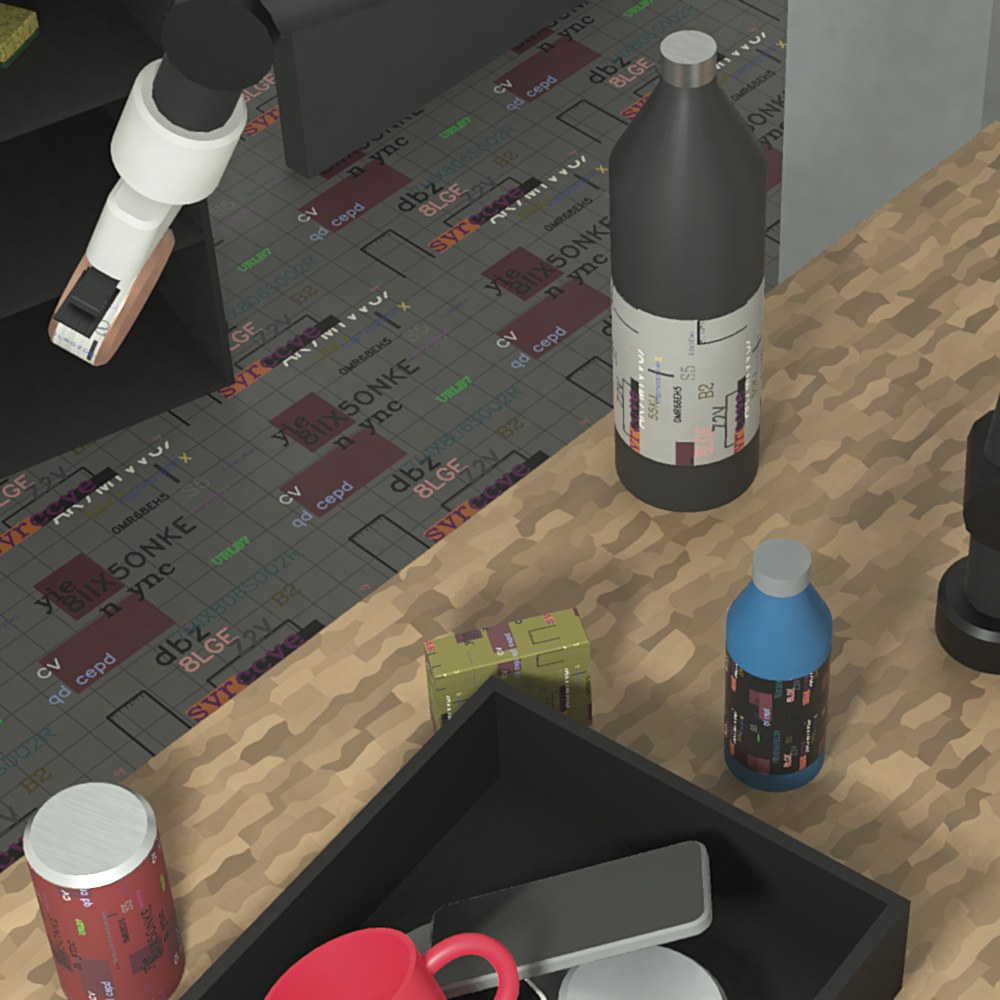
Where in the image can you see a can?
(105, 894)

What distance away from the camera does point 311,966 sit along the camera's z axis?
1.329 meters

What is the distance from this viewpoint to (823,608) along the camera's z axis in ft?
4.774

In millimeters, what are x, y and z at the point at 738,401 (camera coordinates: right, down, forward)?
(139, -57, 1624)

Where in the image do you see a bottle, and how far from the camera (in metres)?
[777,672], 1.452 metres

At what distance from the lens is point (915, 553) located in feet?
5.393

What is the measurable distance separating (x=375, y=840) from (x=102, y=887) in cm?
15.7

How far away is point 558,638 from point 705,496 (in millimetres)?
195

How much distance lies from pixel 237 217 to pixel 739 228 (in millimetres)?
1652

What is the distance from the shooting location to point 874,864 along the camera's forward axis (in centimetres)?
148.6

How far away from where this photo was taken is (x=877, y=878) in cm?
147.9

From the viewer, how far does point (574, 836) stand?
1504mm

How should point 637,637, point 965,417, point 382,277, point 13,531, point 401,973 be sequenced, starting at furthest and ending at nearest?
point 382,277 → point 13,531 → point 965,417 → point 637,637 → point 401,973

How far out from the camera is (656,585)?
1635 millimetres

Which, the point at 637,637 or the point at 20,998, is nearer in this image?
the point at 20,998

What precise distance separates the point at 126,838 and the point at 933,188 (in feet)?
2.606

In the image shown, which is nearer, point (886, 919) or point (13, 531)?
point (886, 919)

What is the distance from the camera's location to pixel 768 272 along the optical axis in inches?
118.51

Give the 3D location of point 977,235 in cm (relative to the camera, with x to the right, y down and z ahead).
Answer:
(31.6, -17.5, 184.3)
